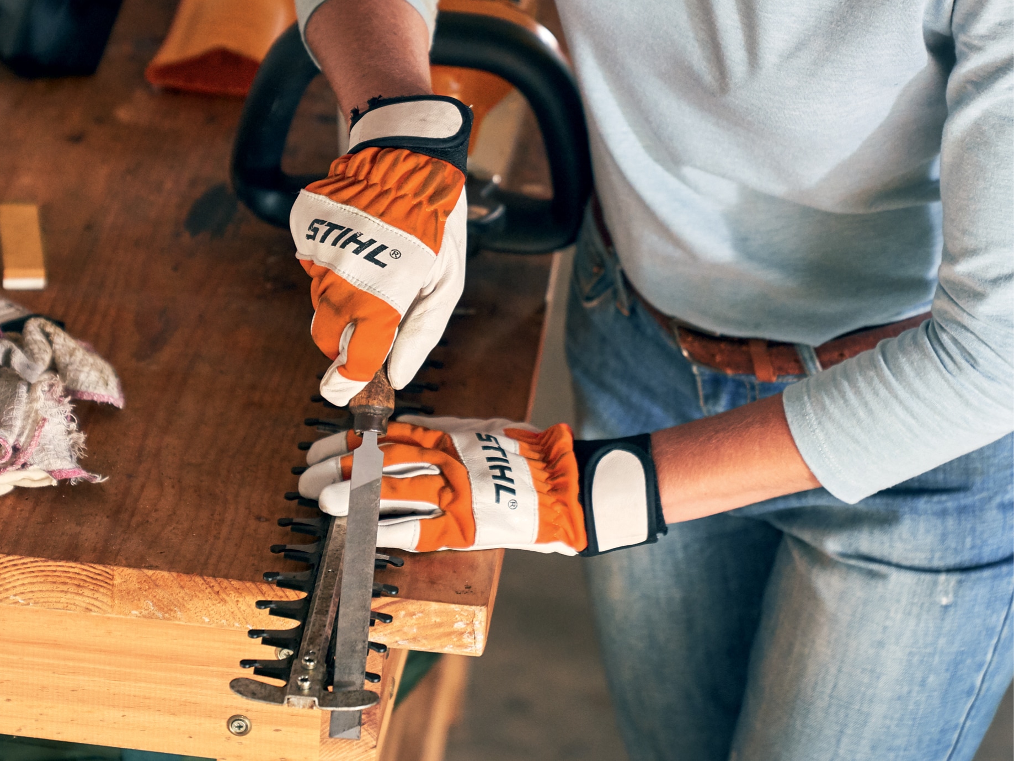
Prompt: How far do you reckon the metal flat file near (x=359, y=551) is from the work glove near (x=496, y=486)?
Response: 10.7 centimetres

